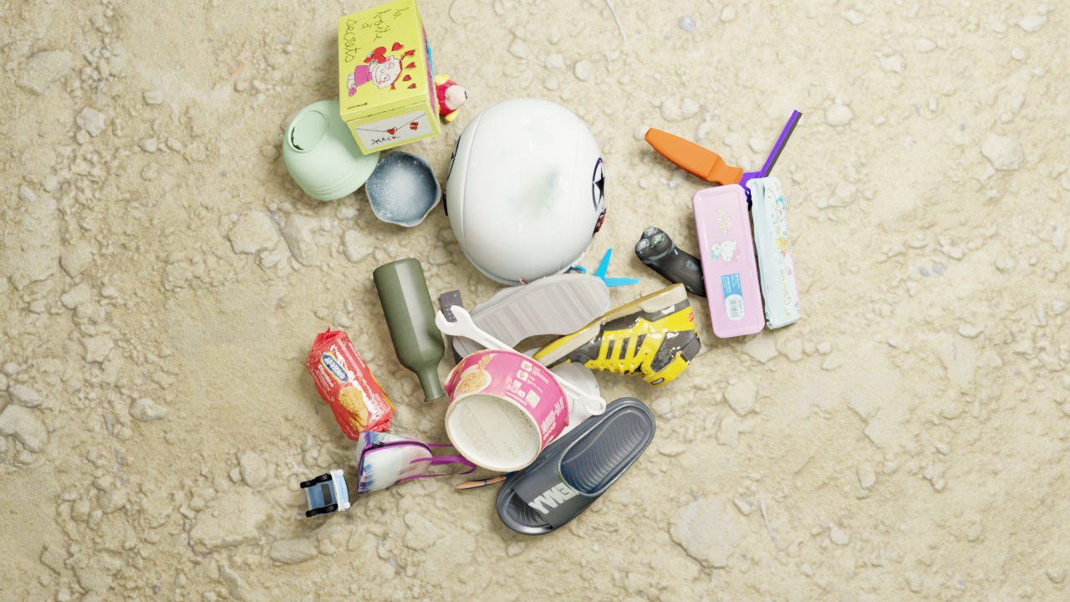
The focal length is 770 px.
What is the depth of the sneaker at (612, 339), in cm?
109.2
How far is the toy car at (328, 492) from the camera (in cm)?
109.7
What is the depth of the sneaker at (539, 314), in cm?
108.5
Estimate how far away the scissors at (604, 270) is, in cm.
110.6
